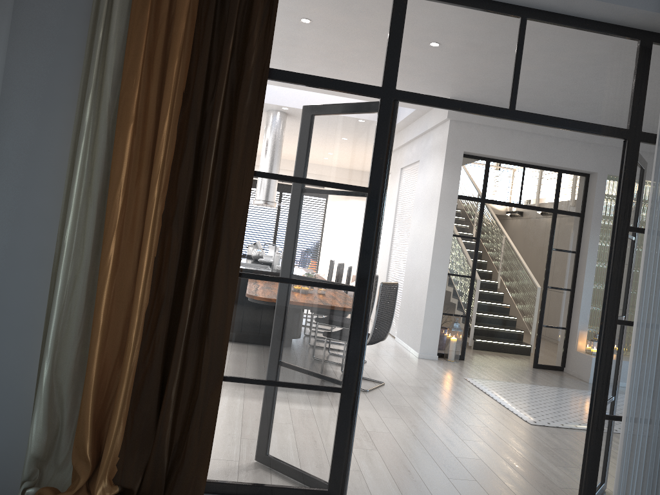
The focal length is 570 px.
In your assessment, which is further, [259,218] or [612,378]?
[612,378]

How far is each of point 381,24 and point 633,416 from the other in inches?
92.7

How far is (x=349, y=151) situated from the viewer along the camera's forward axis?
2934 mm

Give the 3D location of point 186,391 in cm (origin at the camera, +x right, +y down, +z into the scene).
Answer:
(-62, 69, 249)

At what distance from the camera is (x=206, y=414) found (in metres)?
2.41

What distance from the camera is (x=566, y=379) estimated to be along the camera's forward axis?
281 inches

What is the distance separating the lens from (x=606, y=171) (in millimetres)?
7600

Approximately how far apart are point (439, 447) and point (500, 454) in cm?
44

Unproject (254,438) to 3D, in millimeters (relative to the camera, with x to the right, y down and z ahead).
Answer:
(-381, 1038, 2877)

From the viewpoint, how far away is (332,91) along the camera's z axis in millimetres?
2923

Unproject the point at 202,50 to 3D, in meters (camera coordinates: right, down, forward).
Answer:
(-0.57, -0.81, 2.53)

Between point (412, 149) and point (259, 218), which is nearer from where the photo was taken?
point (259, 218)

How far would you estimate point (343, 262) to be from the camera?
2.93m

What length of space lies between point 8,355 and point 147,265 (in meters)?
0.74

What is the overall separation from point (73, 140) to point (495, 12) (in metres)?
2.21

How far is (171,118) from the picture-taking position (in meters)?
2.53

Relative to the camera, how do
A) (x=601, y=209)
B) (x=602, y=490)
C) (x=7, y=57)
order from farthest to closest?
1. (x=601, y=209)
2. (x=602, y=490)
3. (x=7, y=57)

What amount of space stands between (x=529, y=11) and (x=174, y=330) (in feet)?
8.00

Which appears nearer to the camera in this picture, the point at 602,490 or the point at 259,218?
the point at 259,218

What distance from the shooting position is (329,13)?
2.92 metres

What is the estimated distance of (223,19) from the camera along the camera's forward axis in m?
2.57

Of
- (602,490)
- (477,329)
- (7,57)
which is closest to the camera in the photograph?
(7,57)

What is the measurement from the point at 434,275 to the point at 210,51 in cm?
528
